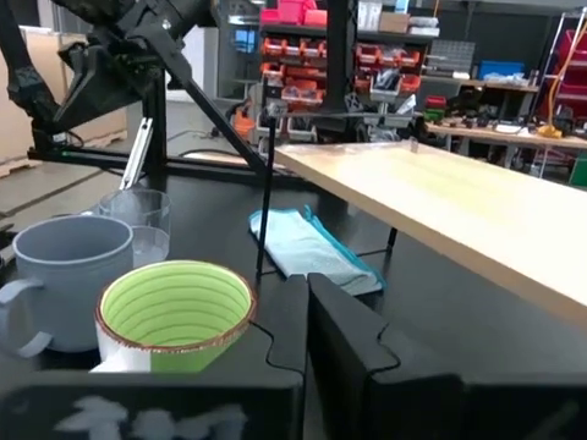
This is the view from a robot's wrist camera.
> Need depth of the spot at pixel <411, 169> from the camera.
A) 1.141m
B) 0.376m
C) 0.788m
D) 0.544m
B
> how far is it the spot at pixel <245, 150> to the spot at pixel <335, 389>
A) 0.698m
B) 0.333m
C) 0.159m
A
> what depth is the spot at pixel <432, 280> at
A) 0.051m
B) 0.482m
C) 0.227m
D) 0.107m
B
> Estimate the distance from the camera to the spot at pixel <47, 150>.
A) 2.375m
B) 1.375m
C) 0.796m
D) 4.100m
C
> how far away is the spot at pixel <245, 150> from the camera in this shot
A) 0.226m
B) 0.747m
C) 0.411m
B
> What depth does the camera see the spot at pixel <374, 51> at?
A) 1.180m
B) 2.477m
B
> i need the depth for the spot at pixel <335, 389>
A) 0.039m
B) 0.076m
B
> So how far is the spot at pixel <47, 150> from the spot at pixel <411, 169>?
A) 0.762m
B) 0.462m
A
